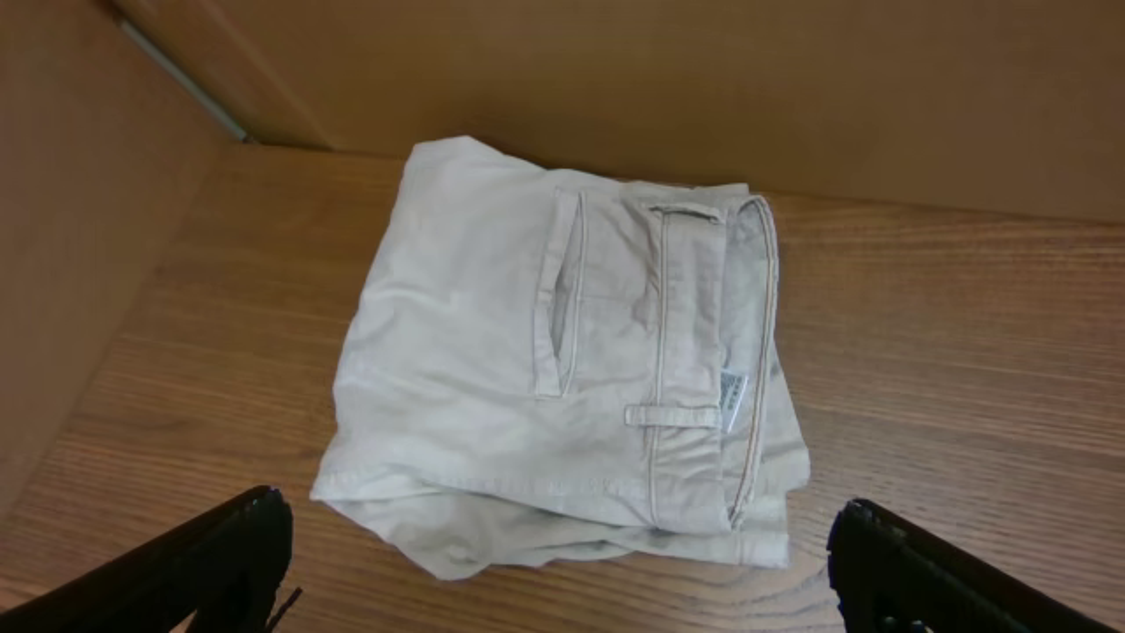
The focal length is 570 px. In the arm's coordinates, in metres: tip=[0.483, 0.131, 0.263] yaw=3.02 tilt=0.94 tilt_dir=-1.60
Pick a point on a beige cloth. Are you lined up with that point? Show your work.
Beige cloth: pixel (568, 305)
Where the gripper would land if it went straight down: (615, 585)
Error right in the image ≈ -0.024 m
Error up in the image ≈ 0.164 m
Image right, in the arm's axes = (cos(yaw), sin(yaw)) = (cos(3.02), sin(3.02)) = (-0.993, 0.121)
Image up, in the arm's axes = (-sin(yaw), cos(yaw)) = (-0.121, -0.993)
Move = error right × image right + error up × image up = -0.024 × (-0.993, 0.121) + 0.164 × (-0.121, -0.993) = (0.004, -0.166) m
New position = tip + move = (0.483, 0.131) + (0.004, -0.166) = (0.487, -0.035) m
Length of the move = √(0.004² + (-0.166)²) = 0.166 m
Lined up (within 0.02 m)? 0.166 ≥ 0.02, so no
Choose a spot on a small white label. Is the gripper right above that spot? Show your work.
Small white label: pixel (732, 380)
Where the gripper would land if it went straight down: (615, 585)
Error right in the image ≈ 0.075 m
Error up in the image ≈ 0.113 m
Image right, in the arm's axes = (cos(yaw), sin(yaw)) = (cos(3.02), sin(3.02)) = (-0.993, 0.121)
Image up, in the arm's axes = (-sin(yaw), cos(yaw)) = (-0.121, -0.993)
Move = error right × image right + error up × image up = 0.075 × (-0.993, 0.121) + 0.113 × (-0.121, -0.993) = (-0.088, -0.103) m
New position = tip + move = (0.483, 0.131) + (-0.088, -0.103) = (0.395, 0.028) m
Length of the move = √((-0.088)² + (-0.103)²) = 0.135 m
Lined up (within 0.02 m)? 0.135 ≥ 0.02, so no
